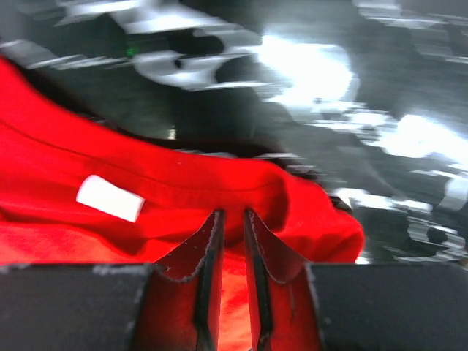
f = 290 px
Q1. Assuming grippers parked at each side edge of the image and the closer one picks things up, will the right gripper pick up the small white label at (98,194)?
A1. no

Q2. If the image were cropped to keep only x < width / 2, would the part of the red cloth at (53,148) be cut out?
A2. no

